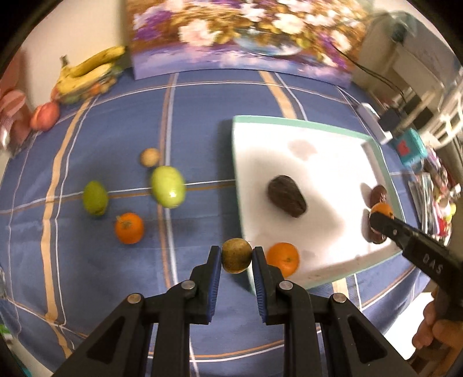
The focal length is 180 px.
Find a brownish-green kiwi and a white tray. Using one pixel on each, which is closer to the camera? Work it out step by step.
Brownish-green kiwi: at (236, 255), depth ≈ 11.7 cm
White tray: at (304, 127), depth ≈ 25.6 cm
Compare the depths: 11.7 < 25.6
Closer: brownish-green kiwi
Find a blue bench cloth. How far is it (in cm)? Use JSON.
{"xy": [202, 101], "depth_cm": 27.1}
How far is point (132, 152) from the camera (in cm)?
22.5
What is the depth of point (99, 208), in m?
0.174
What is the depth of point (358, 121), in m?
0.325
